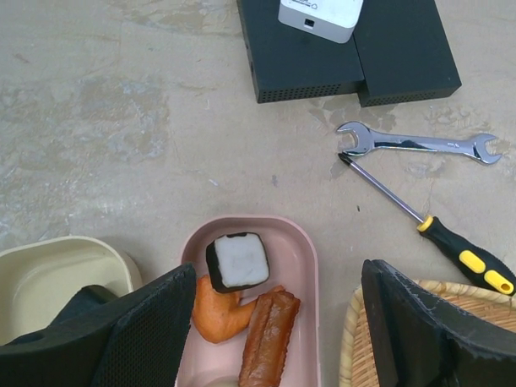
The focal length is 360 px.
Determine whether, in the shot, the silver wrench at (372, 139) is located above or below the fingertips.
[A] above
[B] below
[A]
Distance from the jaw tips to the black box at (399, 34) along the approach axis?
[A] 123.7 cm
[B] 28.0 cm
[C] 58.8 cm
[B]
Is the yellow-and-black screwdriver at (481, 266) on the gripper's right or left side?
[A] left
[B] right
[B]
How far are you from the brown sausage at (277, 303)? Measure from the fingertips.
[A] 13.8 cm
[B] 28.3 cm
[A]
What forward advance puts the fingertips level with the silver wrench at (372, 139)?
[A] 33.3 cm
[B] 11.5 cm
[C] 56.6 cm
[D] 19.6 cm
[D]
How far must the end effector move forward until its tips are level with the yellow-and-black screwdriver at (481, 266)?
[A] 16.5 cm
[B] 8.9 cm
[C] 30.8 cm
[B]
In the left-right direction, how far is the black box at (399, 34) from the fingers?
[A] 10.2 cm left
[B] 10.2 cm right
[B]
